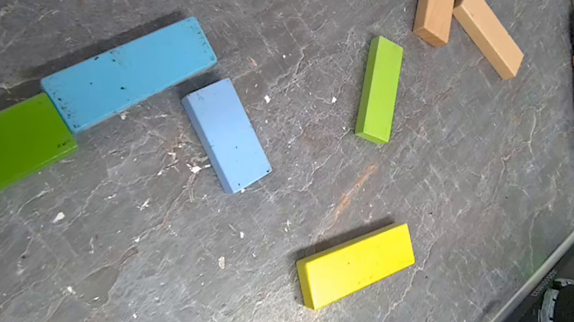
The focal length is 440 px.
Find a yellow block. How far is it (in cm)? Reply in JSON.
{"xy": [366, 259], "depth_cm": 30.0}
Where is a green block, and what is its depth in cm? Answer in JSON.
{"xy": [4, 147], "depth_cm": 20.0}
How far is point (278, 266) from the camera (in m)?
0.280
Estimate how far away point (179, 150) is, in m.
0.257
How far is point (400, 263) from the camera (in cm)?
31.5
